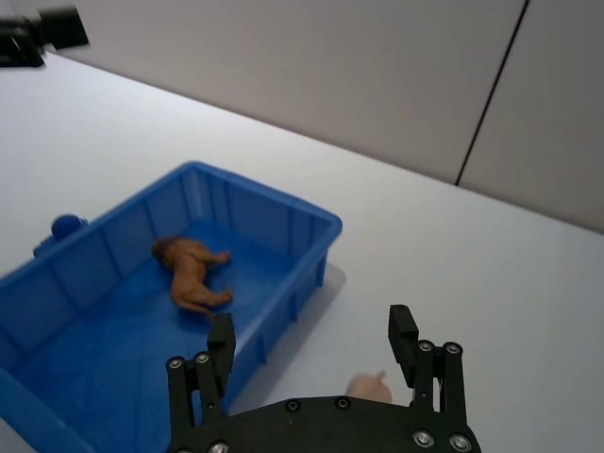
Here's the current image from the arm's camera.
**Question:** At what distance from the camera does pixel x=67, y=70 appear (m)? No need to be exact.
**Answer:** About 0.73 m.

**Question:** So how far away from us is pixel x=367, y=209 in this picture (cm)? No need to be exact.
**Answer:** About 45 cm.

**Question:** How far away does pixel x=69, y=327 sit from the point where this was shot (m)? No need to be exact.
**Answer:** About 0.31 m.

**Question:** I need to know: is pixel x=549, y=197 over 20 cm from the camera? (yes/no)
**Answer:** Yes.

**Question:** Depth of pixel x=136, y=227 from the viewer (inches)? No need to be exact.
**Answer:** About 13 in.

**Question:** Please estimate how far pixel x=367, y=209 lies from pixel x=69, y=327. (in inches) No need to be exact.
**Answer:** About 13 in.

